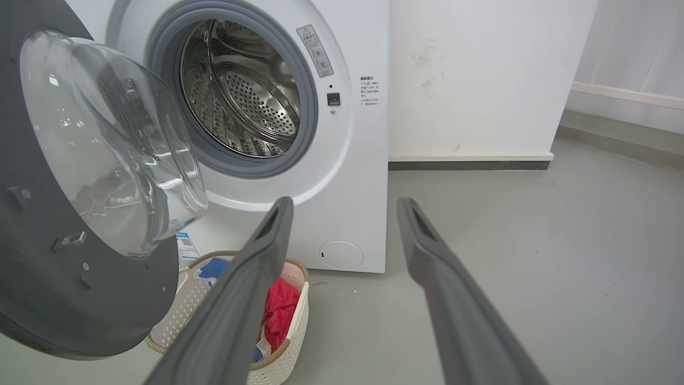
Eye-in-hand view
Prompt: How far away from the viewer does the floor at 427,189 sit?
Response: 103.6 cm or so.

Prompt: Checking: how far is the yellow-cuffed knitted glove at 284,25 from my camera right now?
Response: The camera can't see the yellow-cuffed knitted glove from here.

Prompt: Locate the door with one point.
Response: 80,304

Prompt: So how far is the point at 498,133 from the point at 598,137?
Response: roughly 58.8 cm

